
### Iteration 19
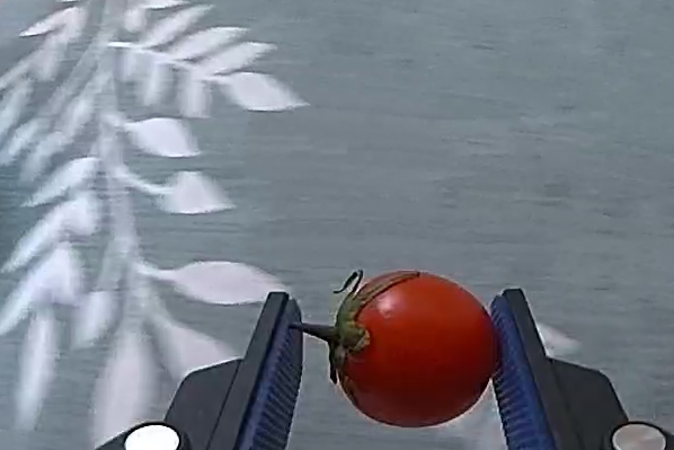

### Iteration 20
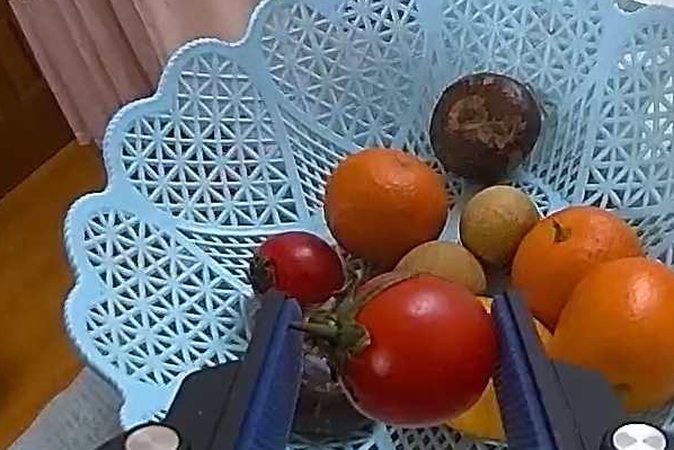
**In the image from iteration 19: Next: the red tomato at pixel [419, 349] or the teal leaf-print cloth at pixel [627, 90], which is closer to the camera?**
The red tomato

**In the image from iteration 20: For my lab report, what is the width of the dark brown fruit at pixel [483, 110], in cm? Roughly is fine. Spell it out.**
Four centimetres

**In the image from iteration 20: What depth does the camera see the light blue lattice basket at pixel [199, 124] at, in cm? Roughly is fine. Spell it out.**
Twenty-five centimetres

